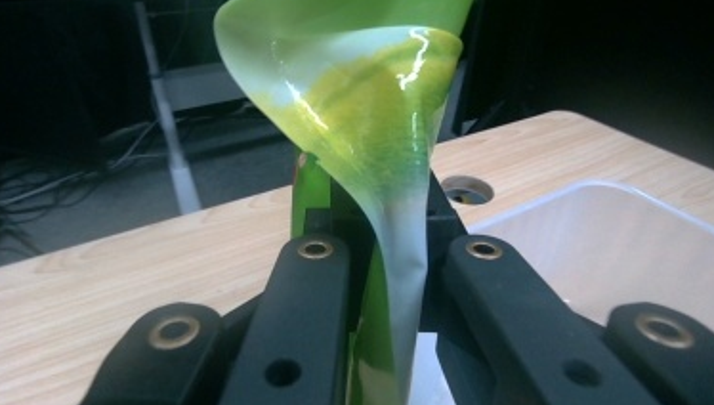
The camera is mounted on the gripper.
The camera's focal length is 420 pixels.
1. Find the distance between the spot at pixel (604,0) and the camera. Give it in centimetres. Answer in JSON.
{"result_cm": 109.0}
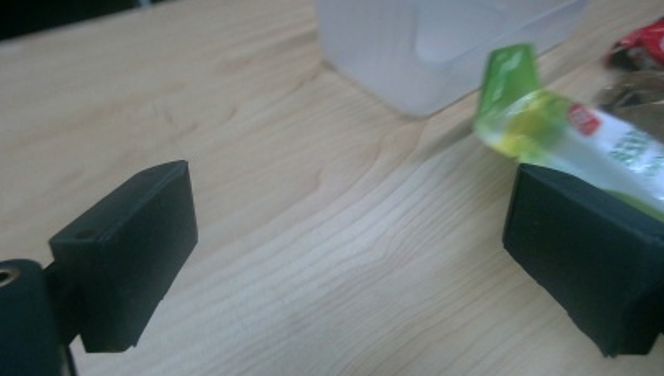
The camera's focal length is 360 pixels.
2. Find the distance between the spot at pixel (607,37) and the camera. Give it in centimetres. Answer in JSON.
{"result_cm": 34.7}
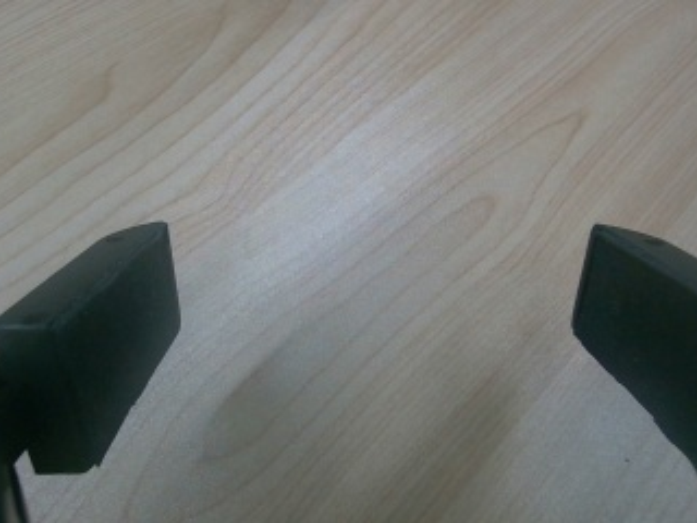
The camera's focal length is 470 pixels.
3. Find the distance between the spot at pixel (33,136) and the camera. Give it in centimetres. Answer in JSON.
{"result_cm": 15.5}
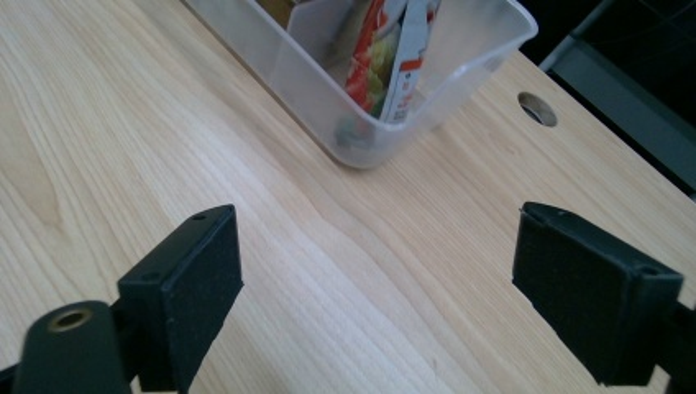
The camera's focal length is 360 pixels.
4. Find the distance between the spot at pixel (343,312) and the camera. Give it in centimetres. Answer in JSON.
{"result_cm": 17.9}
